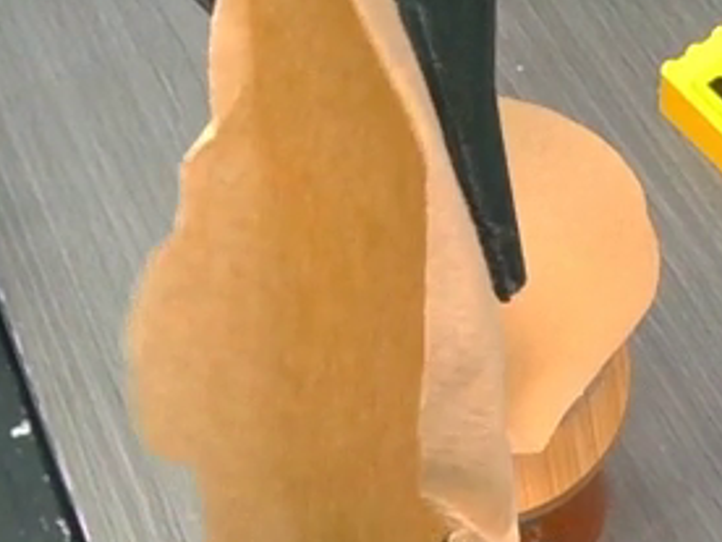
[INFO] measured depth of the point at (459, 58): 16.9 cm
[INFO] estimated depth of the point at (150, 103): 63.6 cm
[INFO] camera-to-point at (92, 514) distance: 53.0 cm
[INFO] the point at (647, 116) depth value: 57.2 cm
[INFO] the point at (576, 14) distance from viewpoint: 61.1 cm
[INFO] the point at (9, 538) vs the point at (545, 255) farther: The point at (9, 538)
